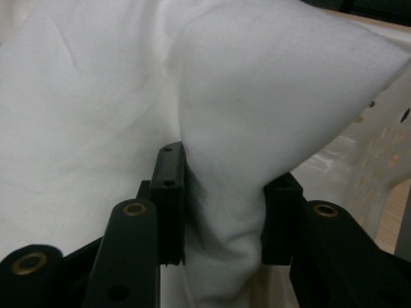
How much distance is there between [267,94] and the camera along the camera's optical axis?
0.075 metres

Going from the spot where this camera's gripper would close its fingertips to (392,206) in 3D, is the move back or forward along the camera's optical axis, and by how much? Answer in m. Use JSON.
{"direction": "forward", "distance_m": 0.074}

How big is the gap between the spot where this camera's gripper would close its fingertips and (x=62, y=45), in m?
0.081

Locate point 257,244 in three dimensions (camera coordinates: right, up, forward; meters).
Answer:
(0.015, -0.026, 0.083)

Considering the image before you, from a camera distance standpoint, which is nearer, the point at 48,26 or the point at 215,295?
the point at 215,295

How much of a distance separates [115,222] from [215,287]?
40 millimetres

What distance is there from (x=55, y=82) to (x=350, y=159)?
0.192m

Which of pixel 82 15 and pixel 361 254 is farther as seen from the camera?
pixel 82 15

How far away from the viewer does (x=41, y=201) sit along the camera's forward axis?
0.383 ft

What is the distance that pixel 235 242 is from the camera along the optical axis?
82 millimetres

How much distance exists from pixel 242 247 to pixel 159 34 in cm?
7.6

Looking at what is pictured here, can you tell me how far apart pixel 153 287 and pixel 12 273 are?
0.028 metres

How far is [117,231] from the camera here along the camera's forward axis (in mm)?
61

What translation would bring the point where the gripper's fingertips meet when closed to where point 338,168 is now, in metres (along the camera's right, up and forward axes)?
(0.092, -0.004, 0.089)

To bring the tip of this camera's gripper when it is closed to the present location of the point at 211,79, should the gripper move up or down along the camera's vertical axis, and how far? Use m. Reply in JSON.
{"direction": "up", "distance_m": 0.029}

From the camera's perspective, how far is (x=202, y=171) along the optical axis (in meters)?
0.087

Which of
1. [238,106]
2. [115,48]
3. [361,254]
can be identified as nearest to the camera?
[361,254]

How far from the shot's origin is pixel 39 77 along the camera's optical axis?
11.5 cm

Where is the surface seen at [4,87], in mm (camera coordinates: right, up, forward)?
(-87, 29, 115)

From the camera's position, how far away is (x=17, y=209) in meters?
0.120

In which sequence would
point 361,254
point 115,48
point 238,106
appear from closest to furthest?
point 361,254, point 238,106, point 115,48

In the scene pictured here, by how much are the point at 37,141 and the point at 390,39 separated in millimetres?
179

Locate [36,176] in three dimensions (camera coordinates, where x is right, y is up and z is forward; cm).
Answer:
(-7.4, -1.0, 11.6)

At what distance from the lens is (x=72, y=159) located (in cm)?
11.4

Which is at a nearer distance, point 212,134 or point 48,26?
point 212,134

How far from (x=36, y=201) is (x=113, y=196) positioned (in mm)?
37

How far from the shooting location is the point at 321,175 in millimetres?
200
